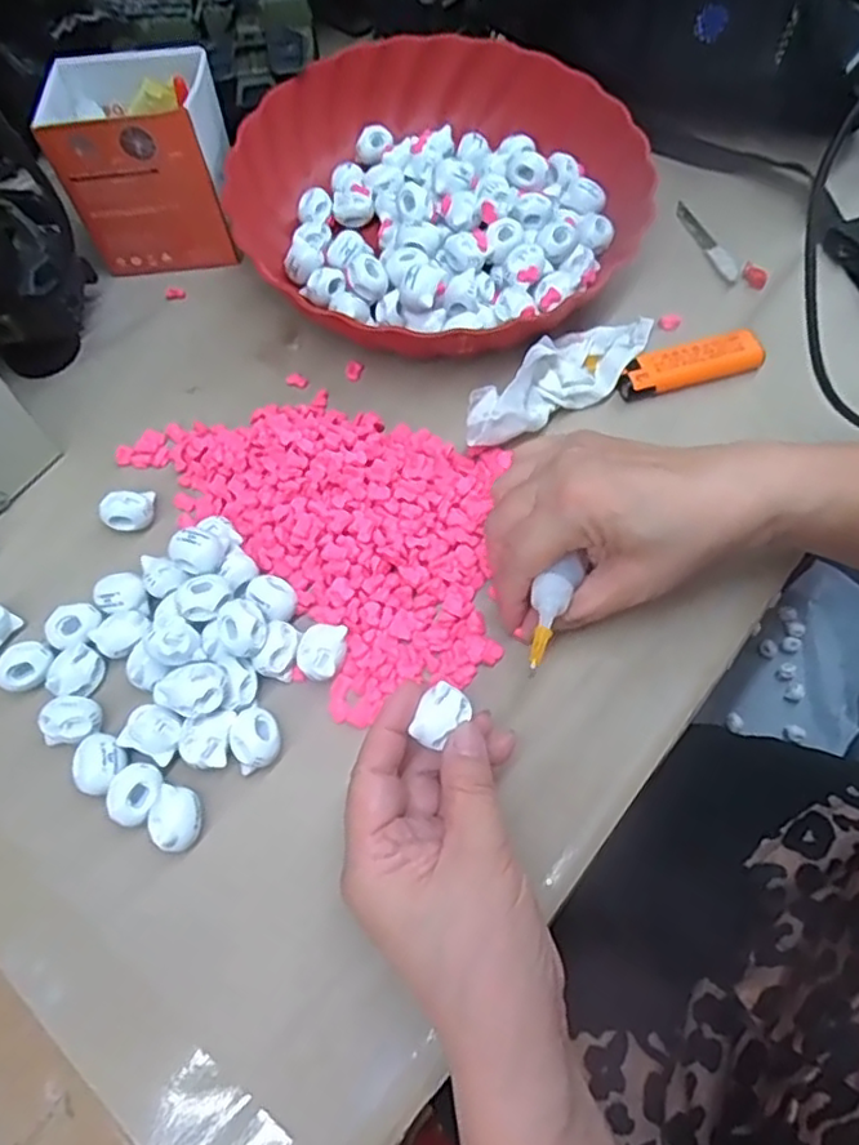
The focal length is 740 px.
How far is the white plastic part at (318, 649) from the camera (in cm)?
34.2
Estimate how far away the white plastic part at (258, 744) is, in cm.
32.3
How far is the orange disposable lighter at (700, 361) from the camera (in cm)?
40.3
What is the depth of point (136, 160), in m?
0.42
